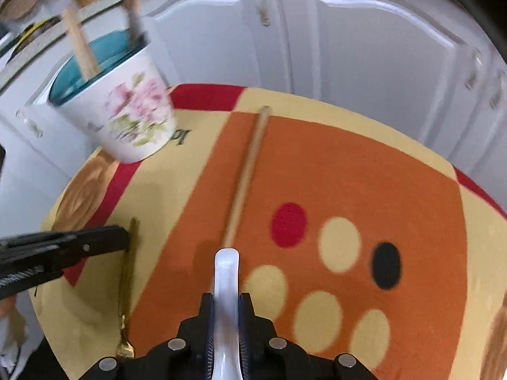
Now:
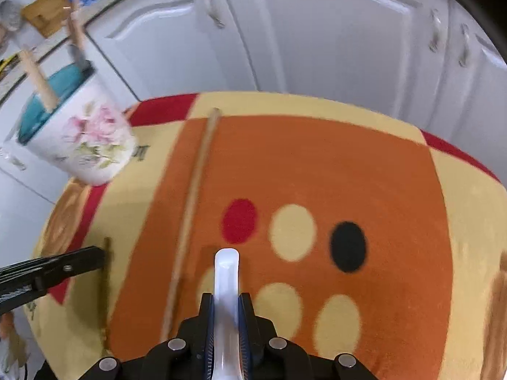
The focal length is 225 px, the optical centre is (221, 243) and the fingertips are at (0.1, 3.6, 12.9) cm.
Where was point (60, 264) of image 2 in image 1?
[78, 243]
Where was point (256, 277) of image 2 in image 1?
[303, 283]
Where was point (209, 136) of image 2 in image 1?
[259, 133]
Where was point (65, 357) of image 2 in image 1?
[72, 343]
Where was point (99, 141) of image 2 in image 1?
[141, 117]
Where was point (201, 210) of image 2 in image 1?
[249, 208]
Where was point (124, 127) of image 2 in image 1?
[167, 107]
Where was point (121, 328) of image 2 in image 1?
[145, 320]
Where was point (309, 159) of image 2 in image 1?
[357, 176]
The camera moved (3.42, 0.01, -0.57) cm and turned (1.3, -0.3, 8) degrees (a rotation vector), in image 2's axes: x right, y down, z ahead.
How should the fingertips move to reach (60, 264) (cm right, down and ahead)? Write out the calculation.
Same point in image 1: (78, 243)
Lens distortion: too large to triangulate
Estimated depth: about 14.0 cm
Right of the camera: about -12.3 cm
Down from the camera: about 1.6 cm
From the fingertips = (right, down, depth) - fingertips = (-12.3, 1.6, 14.0) - (0.1, 3.6, 12.9) = (-12.4, -2.0, 1.1) cm
Between the fingers? no
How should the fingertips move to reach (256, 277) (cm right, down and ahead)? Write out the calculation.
Same point in image 1: (303, 283)
Lens distortion: small
With the camera's turn undone = (303, 283) rotated by (-1.3, 0.3, -8) degrees = (310, 276)
Disparity in x = 310 - 256 = 54 px
Pixels from centre = 310 - 221 = 89 px
Depth = (focal length * move right - pixels from centre * move ahead) / disparity = (225 * 3.42 - 89 * (-0.57)) / 54 = (769.5 - (-50.73)) / 54 = 820.23 / 54 = 15.2 cm
Right of the camera = (x - centre x) * depth / focal length = (256 - 221) * 15.2 / 225 = 2.4 cm
Down from the camera = (y - centre y) * depth / focal length = (277 - 243) * 15.2 / 225 = 2.3 cm
From the fingertips = (right, down, depth) - fingertips = (2.4, 2.3, 15.2) - (0.1, 3.6, 12.9) = (2.3, -1.3, 2.3) cm
Between the fingers? no
